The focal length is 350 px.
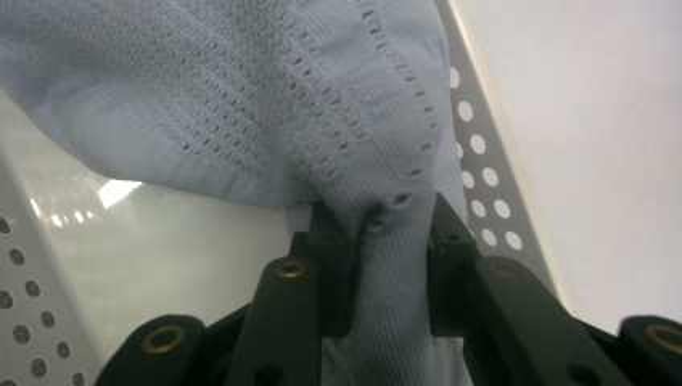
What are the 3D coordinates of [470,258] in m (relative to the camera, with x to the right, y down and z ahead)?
(0.029, 0.014, 0.078)

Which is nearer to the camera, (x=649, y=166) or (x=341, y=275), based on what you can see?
(x=341, y=275)

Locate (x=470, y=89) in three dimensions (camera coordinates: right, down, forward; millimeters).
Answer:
(51, -41, 138)

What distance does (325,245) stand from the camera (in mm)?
77

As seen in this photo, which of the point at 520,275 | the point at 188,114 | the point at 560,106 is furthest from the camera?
the point at 560,106

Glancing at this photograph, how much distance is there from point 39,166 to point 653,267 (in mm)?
401

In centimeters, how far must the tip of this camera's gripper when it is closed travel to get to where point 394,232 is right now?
3.1

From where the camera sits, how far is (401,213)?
82mm

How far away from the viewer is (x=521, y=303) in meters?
0.06

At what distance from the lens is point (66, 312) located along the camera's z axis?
0.16m

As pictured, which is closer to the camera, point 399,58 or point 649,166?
point 399,58

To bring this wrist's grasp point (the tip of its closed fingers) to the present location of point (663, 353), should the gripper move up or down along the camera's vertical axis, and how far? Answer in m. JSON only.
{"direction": "down", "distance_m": 0.018}

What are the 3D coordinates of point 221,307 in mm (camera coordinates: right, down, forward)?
(-63, 60, 182)

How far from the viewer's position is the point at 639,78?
0.859ft

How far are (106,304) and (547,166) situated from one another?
280 millimetres

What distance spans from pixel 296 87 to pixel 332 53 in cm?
1.2

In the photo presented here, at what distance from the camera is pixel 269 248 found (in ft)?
0.62

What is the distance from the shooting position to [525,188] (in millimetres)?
138

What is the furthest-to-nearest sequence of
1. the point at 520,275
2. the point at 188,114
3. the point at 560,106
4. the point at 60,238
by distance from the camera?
the point at 560,106 > the point at 60,238 > the point at 188,114 > the point at 520,275

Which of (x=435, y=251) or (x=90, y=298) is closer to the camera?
(x=435, y=251)

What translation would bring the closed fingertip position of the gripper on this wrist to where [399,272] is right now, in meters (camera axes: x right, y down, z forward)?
(0.004, 0.011, -0.032)

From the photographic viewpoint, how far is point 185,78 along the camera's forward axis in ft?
0.32

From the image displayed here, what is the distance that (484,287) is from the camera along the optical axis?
0.220 feet

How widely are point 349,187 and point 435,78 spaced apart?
3.7 centimetres

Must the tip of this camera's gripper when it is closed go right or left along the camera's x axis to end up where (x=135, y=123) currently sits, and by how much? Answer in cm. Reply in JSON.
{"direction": "left", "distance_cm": 7.1}

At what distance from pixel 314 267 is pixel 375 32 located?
59 millimetres

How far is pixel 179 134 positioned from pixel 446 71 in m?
0.08
